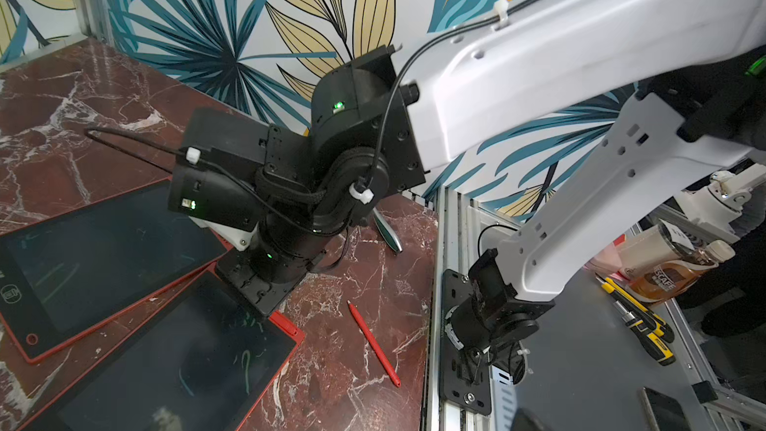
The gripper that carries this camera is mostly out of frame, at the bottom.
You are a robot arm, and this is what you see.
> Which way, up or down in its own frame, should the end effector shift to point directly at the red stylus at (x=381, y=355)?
down
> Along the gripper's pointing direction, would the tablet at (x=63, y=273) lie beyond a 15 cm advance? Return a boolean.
true
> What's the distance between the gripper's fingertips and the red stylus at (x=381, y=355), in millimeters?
roughly 341 mm
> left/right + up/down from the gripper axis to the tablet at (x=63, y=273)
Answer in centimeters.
left by 29.9 cm; down by 10.3 cm
